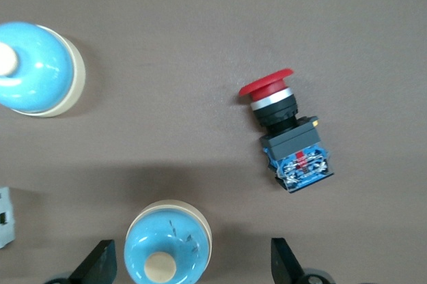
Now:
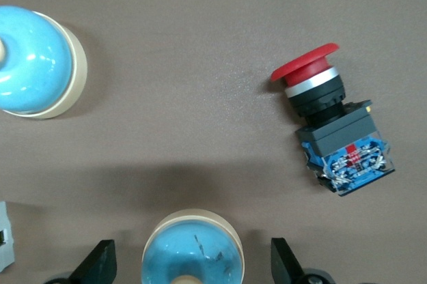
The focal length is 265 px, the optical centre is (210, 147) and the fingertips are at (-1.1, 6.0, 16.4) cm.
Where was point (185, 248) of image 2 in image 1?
[161, 231]
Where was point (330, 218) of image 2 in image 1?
[285, 211]
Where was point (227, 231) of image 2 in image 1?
[197, 218]
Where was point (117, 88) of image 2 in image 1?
[110, 94]
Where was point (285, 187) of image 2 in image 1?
[249, 184]
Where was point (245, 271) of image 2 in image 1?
[212, 252]
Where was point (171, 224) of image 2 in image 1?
[151, 211]
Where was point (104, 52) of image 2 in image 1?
[100, 63]
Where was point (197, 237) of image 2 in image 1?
[171, 222]
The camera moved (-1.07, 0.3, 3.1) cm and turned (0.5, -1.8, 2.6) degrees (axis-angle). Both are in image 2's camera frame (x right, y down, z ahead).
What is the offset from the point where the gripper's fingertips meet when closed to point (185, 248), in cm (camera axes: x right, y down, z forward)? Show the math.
In image 1: (161, 231)
Lens distortion: small
Corrected for the turn = (161, 231) rotated by (-0.5, 1.8, -2.6) degrees = (173, 235)
Disparity in y = 235 - 248 = -13 px
Pixels from centre = 235 - 147 = 88 px
Depth = (focal length * move down - pixels from centre * move ahead) / disparity = (265 * 0.3 - 88 * 3.1) / (-13) = (79.5 - 272.8) / (-13) = -193.3 / (-13) = 14.9 cm
Right of the camera = (x - centre x) * depth / focal length = (185 - 210) * 14.9 / 265 = -1.4 cm
Down from the camera = (y - centre y) * depth / focal length = (248 - 147) * 14.9 / 265 = 5.7 cm
Offset = (right, down, depth) - fingertips = (-1.4, 5.7, 14.9) - (-1.1, 6.0, 16.4) = (-0.3, -0.3, -1.5) cm
Would closing now pinch that exact spot? yes
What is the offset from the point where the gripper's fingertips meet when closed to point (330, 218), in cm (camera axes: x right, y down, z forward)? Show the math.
In image 1: (285, 211)
Lens distortion: small
Corrected for the turn = (285, 211) rotated by (-0.5, 1.8, -2.6) degrees = (297, 210)
Disparity in x = 297 - 330 = -33 px
Pixels from centre = 297 - 210 = 87 px
Depth = (focal length * move right - pixels from centre * move ahead) / disparity = (265 * (-1.07) - 87 * 3.1) / (-33) = (-283.55 - 269.7) / (-33) = -553.25 / (-33) = 16.8 cm
Right of the camera = (x - centre x) * depth / focal length = (330 - 210) * 16.8 / 265 = 7.6 cm
Down from the camera = (y - centre y) * depth / focal length = (218 - 147) * 16.8 / 265 = 4.5 cm
Offset = (right, down, depth) - fingertips = (7.6, 4.5, 16.8) - (-1.1, 6.0, 16.4) = (8.7, -1.5, 0.4) cm
Would closing now pinch that exact spot? no
